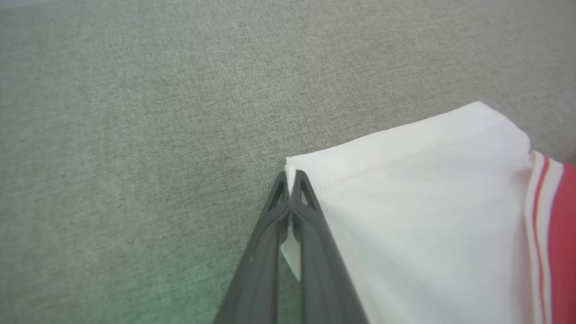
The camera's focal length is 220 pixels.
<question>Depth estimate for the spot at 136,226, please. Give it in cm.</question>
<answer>Maybe 9.2 cm.</answer>
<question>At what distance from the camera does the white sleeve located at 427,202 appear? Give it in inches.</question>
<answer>The white sleeve located at 427,202 sits about 4.1 in away.</answer>
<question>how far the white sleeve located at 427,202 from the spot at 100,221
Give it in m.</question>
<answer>It comes to 0.149 m.</answer>
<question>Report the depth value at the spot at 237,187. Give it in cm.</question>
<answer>I'd estimate 10.1 cm.</answer>
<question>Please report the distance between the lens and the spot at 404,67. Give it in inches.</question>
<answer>About 5.4 in.</answer>
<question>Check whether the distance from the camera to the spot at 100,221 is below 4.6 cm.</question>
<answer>No</answer>
